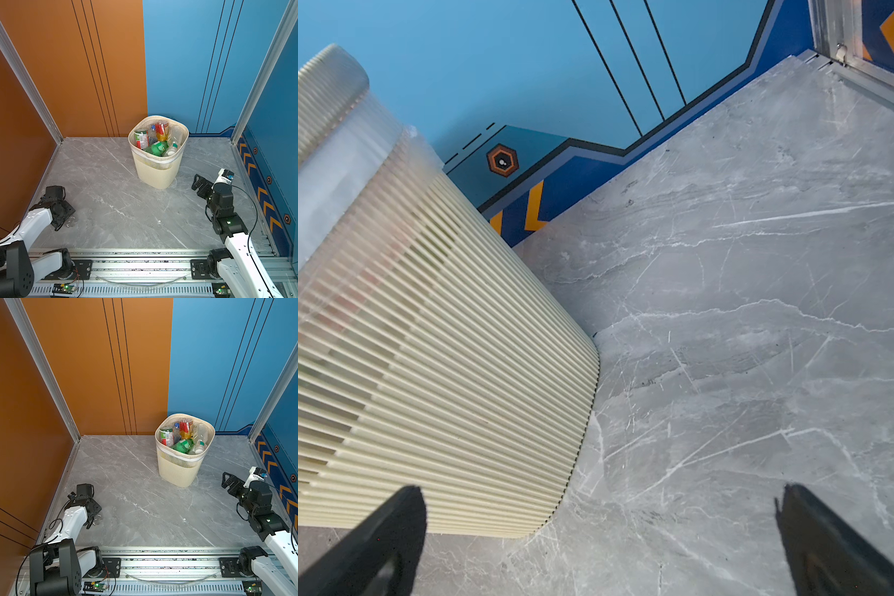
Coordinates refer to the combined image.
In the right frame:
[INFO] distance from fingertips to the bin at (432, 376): 16 centimeters
